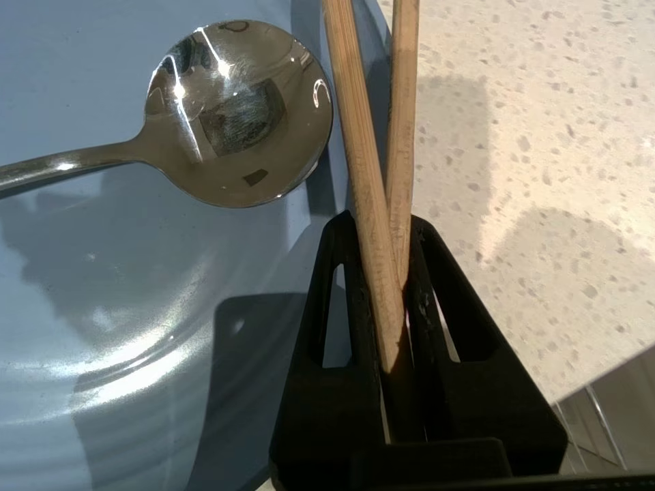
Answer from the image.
Measured from the camera, the large light-blue plate near [55, 307] is 6 in away.
By my estimate, the speckled white counter near [600, 170] is 6 in from the camera.
From the lens, point [594, 279] is about 6 in away.
Taking depth into account, point [37, 449] and point [594, 279] are 7 in apart.
The distance from the camera to point [91, 371] is 6 in.
The vector from the speckled white counter near [600, 170] to the large light-blue plate near [55, 307] has a length of 8 in.
